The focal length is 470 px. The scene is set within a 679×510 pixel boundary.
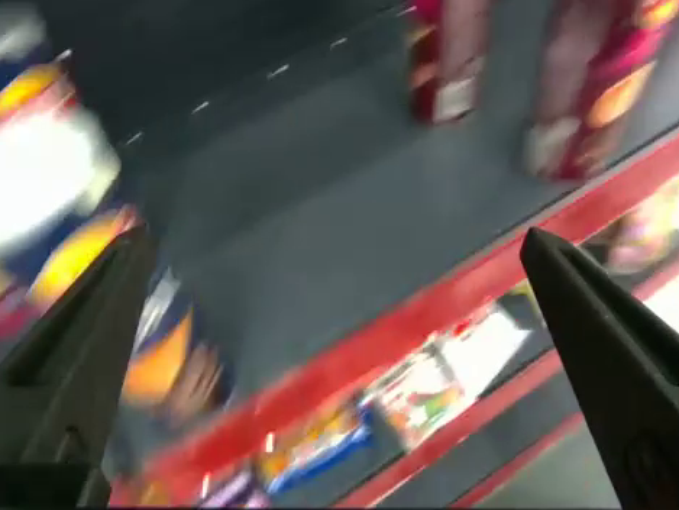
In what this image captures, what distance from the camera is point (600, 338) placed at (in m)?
0.098

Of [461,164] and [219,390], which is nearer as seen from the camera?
[219,390]

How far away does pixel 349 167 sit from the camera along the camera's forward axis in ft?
1.549

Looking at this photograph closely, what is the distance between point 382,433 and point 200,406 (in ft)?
1.517

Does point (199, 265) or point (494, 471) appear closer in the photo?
point (199, 265)

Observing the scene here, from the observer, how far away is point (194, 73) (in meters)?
0.484

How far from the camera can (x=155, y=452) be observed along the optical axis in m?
0.303

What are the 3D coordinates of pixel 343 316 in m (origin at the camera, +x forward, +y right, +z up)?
(0.356, 0.003, -0.046)

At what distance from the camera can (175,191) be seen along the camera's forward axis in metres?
0.479

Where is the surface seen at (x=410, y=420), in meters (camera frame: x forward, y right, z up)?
(0.700, 0.102, -0.242)

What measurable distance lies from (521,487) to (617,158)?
82.2cm

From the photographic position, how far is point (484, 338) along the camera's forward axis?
2.510 feet

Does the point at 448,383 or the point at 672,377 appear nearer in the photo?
the point at 672,377

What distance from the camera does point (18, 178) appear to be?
6.76 inches

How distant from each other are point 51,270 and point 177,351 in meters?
0.086

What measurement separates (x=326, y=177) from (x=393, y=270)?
135mm

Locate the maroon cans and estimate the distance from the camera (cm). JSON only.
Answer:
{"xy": [597, 74], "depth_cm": 34.7}

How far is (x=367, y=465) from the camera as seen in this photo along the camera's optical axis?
675 mm
